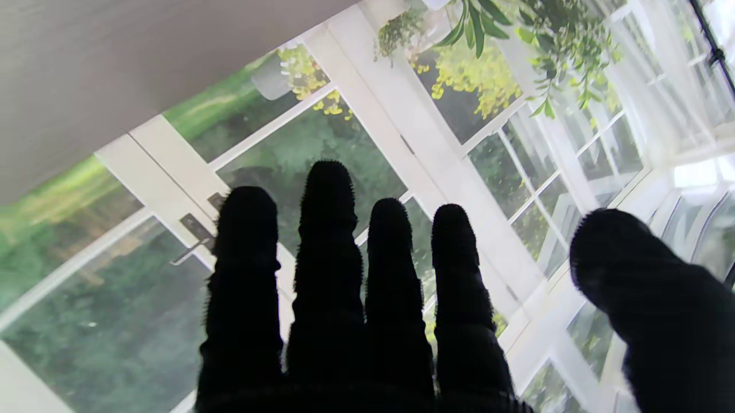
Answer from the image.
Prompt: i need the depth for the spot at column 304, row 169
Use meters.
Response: ~0.453 m

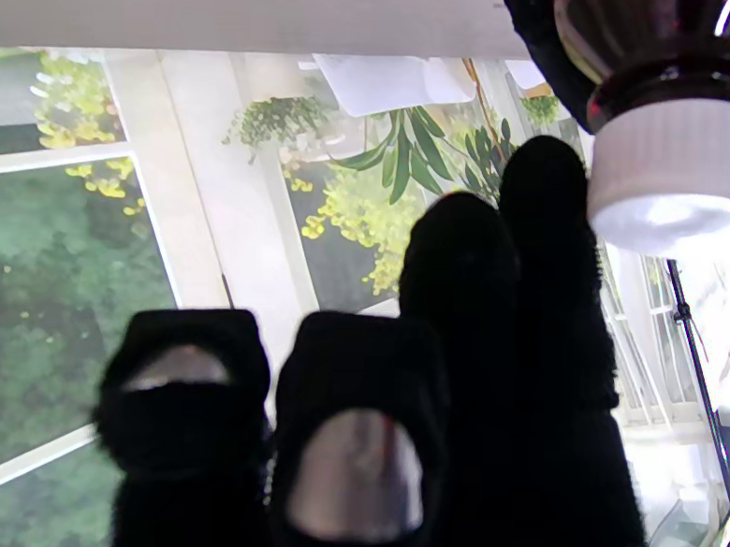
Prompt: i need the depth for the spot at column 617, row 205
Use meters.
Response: ~0.079 m

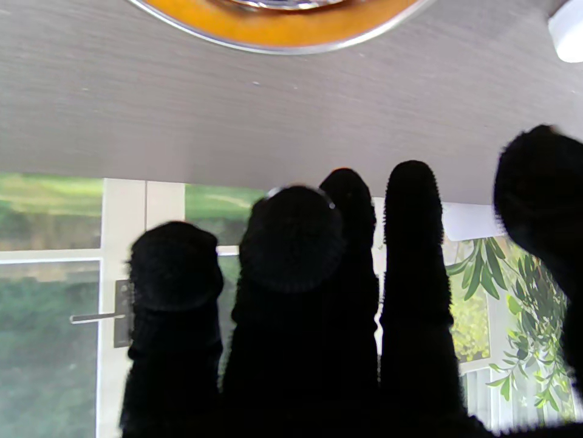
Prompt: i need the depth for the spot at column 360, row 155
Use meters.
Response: ~0.317 m

